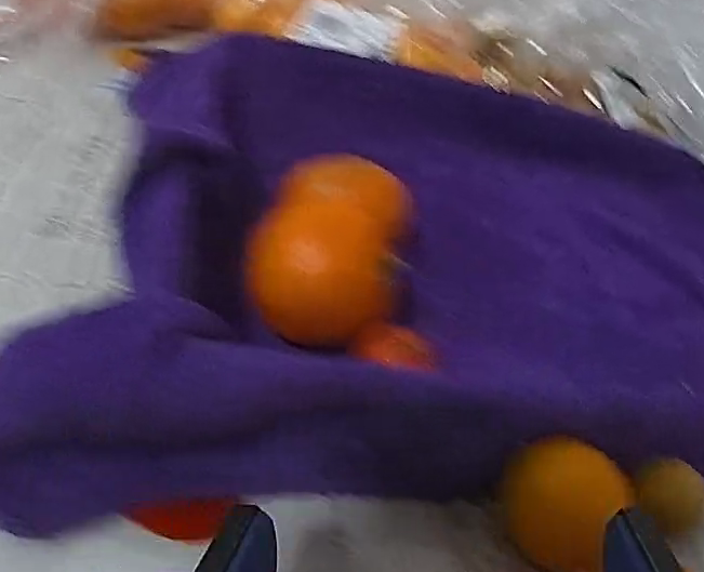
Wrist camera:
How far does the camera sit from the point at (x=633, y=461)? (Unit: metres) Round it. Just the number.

0.17

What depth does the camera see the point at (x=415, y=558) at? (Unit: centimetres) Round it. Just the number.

15

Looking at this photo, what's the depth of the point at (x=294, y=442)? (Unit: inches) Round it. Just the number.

6

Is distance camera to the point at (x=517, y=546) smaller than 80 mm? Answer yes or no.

no

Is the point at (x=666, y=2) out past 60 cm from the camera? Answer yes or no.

no

